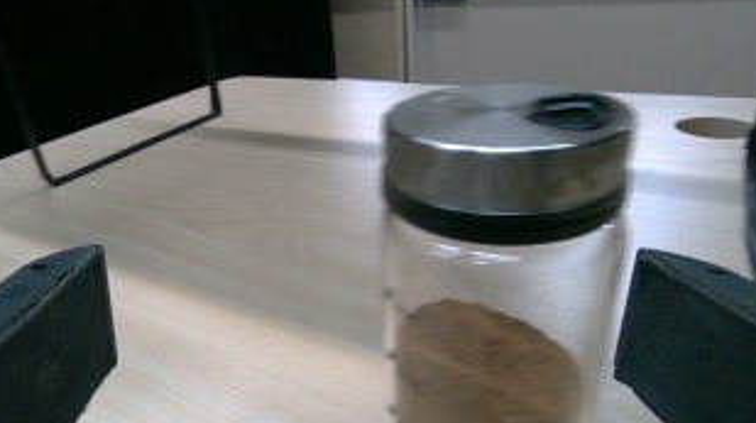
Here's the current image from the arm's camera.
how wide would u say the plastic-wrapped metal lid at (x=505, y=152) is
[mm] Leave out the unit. 49
